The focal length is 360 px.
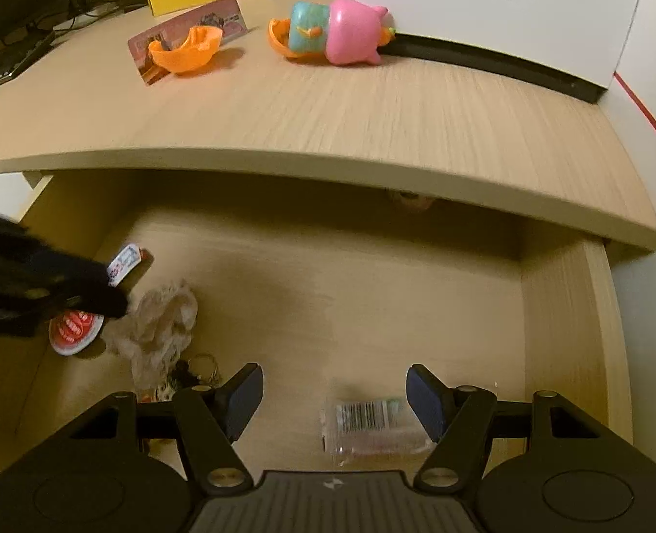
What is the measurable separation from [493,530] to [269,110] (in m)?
0.27

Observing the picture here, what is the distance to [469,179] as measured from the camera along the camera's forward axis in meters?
0.20

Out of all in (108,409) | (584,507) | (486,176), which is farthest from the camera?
(486,176)

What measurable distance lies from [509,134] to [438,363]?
17.9 centimetres

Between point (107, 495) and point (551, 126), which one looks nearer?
point (107, 495)

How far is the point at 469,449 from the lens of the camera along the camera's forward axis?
64 mm

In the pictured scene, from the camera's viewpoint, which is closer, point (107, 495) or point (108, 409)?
point (107, 495)

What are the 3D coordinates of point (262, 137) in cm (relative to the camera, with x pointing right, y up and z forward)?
(-4.4, 8.7, 23.0)

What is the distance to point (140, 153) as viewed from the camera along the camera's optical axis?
0.24m

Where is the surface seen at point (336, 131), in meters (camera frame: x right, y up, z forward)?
(0.005, 0.089, 0.229)

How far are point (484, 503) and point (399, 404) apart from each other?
0.677ft

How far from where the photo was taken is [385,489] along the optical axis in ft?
0.17

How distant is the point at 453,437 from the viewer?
0.07 meters

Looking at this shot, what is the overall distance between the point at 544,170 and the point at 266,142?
0.19 m

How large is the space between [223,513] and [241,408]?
0.202 feet

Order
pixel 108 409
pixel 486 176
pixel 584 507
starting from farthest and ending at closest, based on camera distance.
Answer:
pixel 486 176, pixel 108 409, pixel 584 507

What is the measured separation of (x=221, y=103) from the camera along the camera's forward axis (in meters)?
0.26

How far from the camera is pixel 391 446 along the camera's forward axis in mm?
227

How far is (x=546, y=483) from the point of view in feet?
0.15

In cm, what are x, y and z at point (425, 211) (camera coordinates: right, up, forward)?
(9.4, 5.4, 34.3)

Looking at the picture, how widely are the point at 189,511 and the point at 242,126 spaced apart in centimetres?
24.3

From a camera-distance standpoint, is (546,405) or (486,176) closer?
(546,405)

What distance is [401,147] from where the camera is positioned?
8.55 inches
